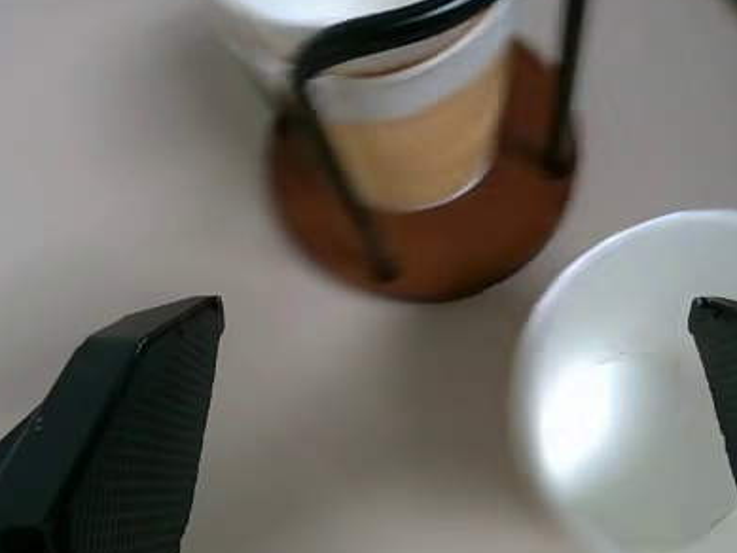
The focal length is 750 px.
Which is further into the scene, the spot at pixel 95,425 or the spot at pixel 628,355?
A: the spot at pixel 628,355
B: the spot at pixel 95,425
Answer: A
How far is the spot at pixel 42,408 from where the picture was taken?
A: 6.9 cm
B: 14.8 cm
Answer: A
is the spot at pixel 294,59 closer than 9 cm to the camera
A: Yes
B: No
Answer: B
